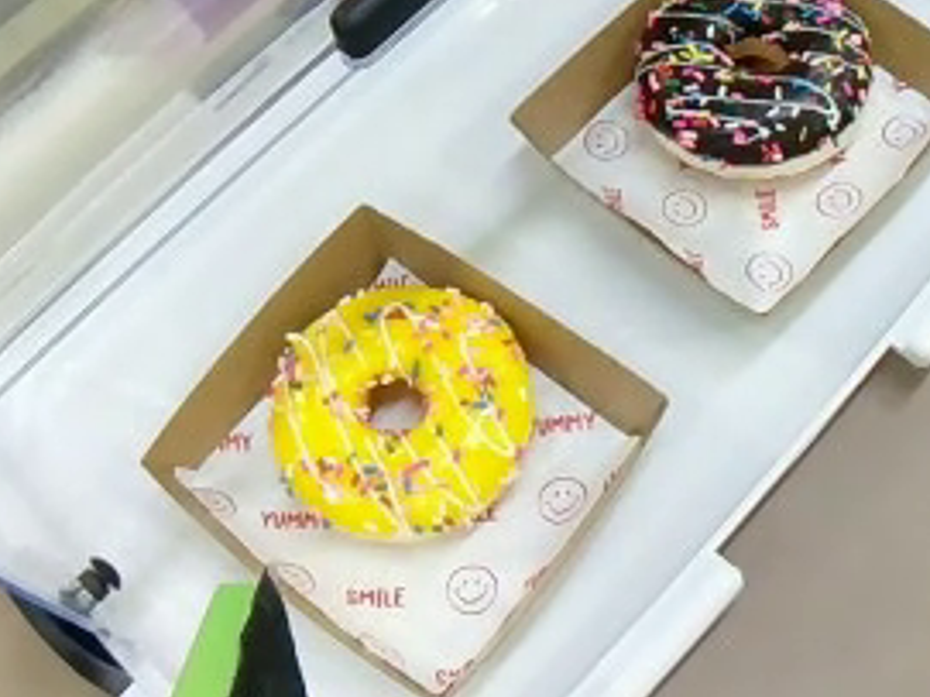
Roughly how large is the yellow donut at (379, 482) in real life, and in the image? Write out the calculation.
True size ≈ 9.2 cm
Edge pixels: (272, 413), (533, 413)
Size in pixels = 533 - 272 = 261 px
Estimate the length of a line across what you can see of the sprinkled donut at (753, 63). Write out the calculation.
True size ≈ 9.1 cm
Edge pixels: (636, 72), (869, 72)
Size in pixels = 869 - 636 = 233 px
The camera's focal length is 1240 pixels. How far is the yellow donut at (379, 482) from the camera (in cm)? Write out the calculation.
Distance = focal length * true size / size in pixels = 1240 * 9.2 / 261 = 43.7 cm
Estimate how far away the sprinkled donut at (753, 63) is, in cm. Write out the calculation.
Distance = focal length * true size / size in pixels = 1240 * 9.1 / 233 = 48.4 cm
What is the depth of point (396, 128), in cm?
51.6
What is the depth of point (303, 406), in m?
0.42
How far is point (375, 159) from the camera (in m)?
0.51
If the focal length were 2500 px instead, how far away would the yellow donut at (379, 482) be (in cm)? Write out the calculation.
Distance = focal length * true size / size in pixels = 2500 * 9.2 / 261 = 88.1 cm
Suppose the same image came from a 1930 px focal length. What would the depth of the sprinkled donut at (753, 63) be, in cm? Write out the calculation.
Distance = focal length * true size / size in pixels = 1930 * 9.1 / 233 = 75.4 cm
